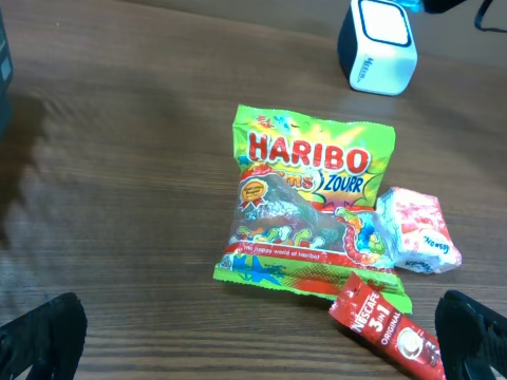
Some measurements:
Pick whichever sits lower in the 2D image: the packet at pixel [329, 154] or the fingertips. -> The fingertips
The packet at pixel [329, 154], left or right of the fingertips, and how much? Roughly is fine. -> Right 6 cm
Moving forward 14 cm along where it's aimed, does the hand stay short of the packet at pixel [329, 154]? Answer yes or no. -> Yes
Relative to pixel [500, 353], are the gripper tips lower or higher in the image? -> Higher
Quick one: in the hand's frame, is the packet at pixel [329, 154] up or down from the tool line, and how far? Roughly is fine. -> Down 3 cm
